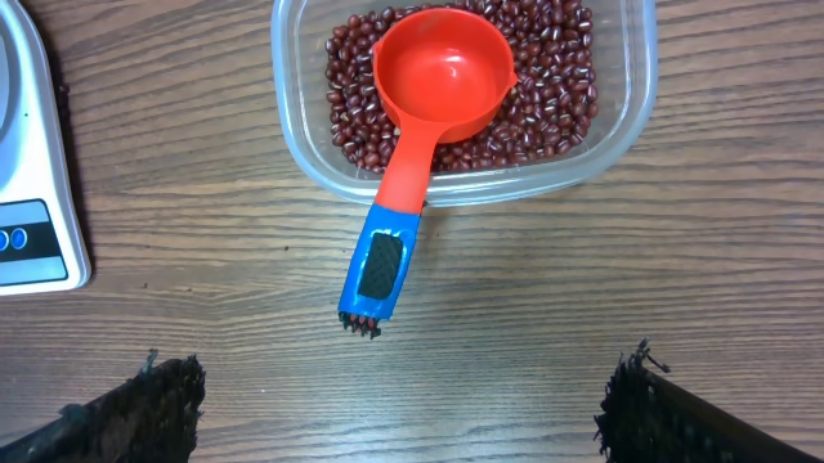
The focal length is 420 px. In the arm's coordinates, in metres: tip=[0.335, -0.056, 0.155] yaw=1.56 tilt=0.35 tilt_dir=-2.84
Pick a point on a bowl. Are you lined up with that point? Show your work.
Bowl: pixel (468, 187)
Going straight down, the gripper lands at: (440, 261)
Offset right in the image: about 0.015 m
Offset up in the image: about 0.045 m
Image right, in the arm's axes = (cos(yaw), sin(yaw)) = (cos(1.56), sin(1.56)) = (0.011, 1.000)
Image up, in the arm's axes = (-sin(yaw), cos(yaw)) = (-1.000, 0.011)
Move = offset right * image right + offset up * image up = 0.015 * (0.011, 1.000) + 0.045 * (-1.000, 0.011) = (-0.045, 0.015) m
Goal = tip + move = (0.335, -0.056) + (-0.045, 0.015) = (0.290, -0.041) m
Length of the move = sqrt((-0.045)^2 + 0.015^2) = 0.047 m
Lined up (within 0.02 m)? 0.047 >= 0.02, so no
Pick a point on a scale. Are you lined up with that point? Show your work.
Scale: pixel (44, 257)
Going straight down, the gripper lands at: (440, 261)
Offset right in the image: about -0.262 m
Offset up in the image: about -0.002 m
Image right, in the arm's axes = (cos(yaw), sin(yaw)) = (cos(1.56), sin(1.56)) = (0.011, 1.000)
Image up, in the arm's axes = (-sin(yaw), cos(yaw)) = (-1.000, 0.011)
Move = offset right * image right + offset up * image up = -0.262 * (0.011, 1.000) + (-0.002) * (-1.000, 0.011) = (-0.001, -0.262) m
Goal = tip + move = (0.335, -0.056) + (-0.001, -0.262) = (0.334, -0.318) m
Length of the move = sqrt((-0.001)^2 + (-0.262)^2) = 0.262 m
Lined up (within 0.02 m)? 0.262 >= 0.02, so no
